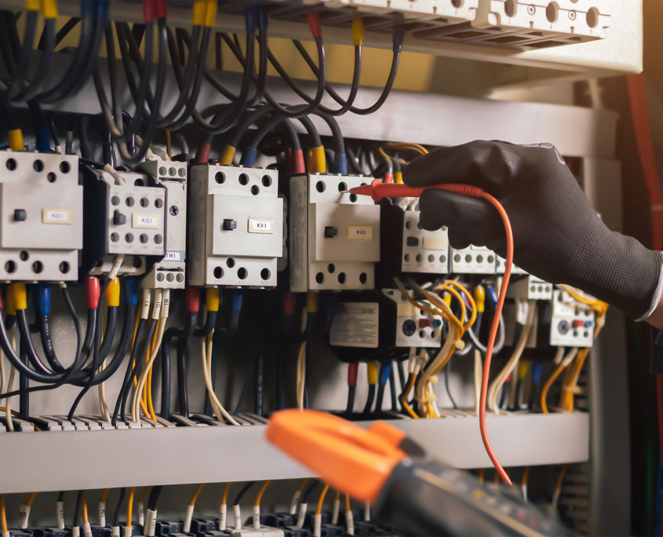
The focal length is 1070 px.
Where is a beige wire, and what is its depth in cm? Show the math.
Pixel: (511, 359)
Edge pixels: (489, 408), (535, 301)
Size in pixels = √((535 − 489)² + (408 − 301)²) = 116 px
Physical size ≈ 8.5 cm
Distance = focal length × physical size / size in pixels = 1070 × 8.5 / 116 = 78.4 cm
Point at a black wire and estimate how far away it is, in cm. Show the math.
Pixel: (447, 384)
Edge pixels: (449, 359), (454, 408)
Size in pixels = √((454 − 449)² + (408 − 359)²) = 49 px
Physical size ≈ 3.7 cm
Distance = focal length × physical size / size in pixels = 1070 × 3.7 / 49 = 80.8 cm
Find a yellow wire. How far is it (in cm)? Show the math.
Pixel: (548, 388)
Edge pixels: (541, 409), (559, 365)
Size in pixels = √((559 − 541)² + (409 − 365)²) = 48 px
Physical size ≈ 3.6 cm
Distance = focal length × physical size / size in pixels = 1070 × 3.6 / 48 = 80.2 cm
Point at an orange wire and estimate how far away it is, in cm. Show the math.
Pixel: (493, 334)
Edge pixels: (500, 476), (502, 207)
Size in pixels = √((502 − 500)² + (476 − 207)²) = 269 px
Physical size ≈ 15.1 cm
Distance = focal length × physical size / size in pixels = 1070 × 15.1 / 269 = 60.1 cm
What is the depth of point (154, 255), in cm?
64.0
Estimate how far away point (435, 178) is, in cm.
63.9
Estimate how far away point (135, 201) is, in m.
0.64
